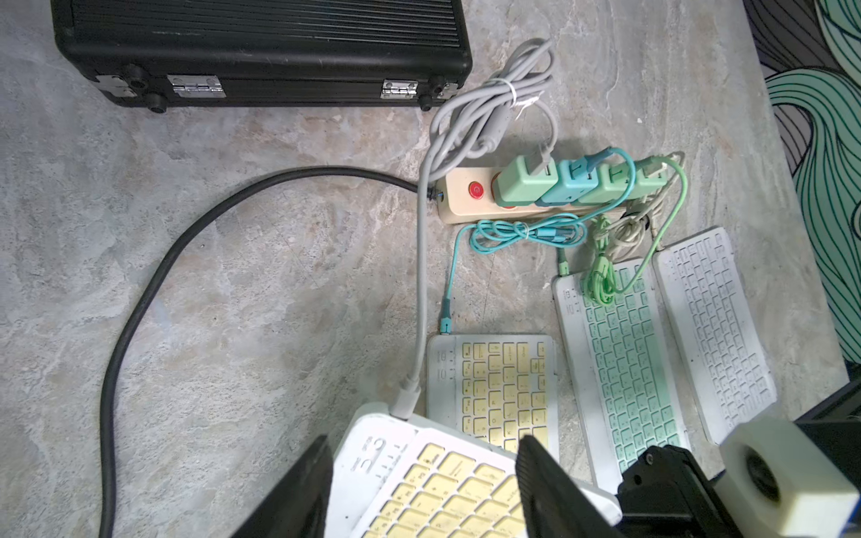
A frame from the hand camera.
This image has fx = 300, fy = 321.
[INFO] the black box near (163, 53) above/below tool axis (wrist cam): 5 inches up
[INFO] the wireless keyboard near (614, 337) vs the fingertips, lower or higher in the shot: higher
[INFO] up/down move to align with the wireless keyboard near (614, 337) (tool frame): 6 inches down
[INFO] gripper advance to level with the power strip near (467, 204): 9 inches
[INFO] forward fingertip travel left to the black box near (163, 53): 7 inches
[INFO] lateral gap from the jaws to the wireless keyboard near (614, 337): 9 inches to the right
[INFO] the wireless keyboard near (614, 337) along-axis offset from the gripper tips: 9 inches
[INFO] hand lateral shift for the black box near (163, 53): 7 inches to the left
